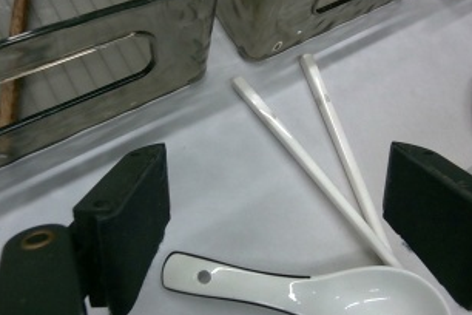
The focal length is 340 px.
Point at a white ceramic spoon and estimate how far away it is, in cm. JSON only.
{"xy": [370, 295], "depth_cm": 16.1}
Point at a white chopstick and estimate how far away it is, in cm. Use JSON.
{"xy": [247, 93], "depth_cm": 19.6}
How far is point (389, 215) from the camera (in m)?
0.097
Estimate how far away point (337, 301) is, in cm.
15.7
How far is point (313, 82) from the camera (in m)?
0.210
